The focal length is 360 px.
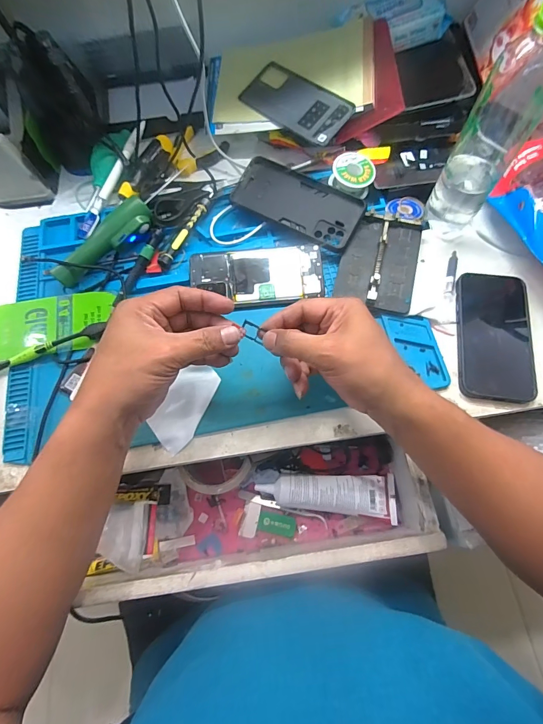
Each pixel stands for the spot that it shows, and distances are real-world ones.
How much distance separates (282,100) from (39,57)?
0.292 meters

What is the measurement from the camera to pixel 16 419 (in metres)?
0.391

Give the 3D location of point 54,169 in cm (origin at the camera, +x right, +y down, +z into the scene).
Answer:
(-30.6, -27.2, 50.4)

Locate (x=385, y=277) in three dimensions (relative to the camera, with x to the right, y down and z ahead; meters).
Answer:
(0.134, -0.100, 0.416)

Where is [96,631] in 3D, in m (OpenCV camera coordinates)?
(-0.474, 0.729, 0.985)

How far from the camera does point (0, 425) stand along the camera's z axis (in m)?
0.392

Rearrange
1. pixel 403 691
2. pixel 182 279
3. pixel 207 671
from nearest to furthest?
pixel 403 691 < pixel 207 671 < pixel 182 279

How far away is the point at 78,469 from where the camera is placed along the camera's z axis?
273 millimetres

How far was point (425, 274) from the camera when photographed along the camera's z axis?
1.407ft

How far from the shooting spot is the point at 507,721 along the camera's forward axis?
207mm

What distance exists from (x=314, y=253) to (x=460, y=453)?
268 mm

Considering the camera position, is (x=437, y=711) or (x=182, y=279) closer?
(x=437, y=711)

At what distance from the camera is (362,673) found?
0.882 ft

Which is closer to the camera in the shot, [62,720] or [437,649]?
[437,649]

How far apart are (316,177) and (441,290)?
22.2cm

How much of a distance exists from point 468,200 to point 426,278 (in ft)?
0.308

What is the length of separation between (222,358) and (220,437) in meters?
0.093

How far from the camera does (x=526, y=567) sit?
0.295 metres

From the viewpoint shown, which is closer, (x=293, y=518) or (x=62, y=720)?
(x=293, y=518)

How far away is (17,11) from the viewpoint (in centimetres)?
45.8

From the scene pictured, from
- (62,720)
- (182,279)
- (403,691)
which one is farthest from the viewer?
(62,720)

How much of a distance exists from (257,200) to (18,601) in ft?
1.496

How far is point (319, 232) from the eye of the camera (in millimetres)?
441
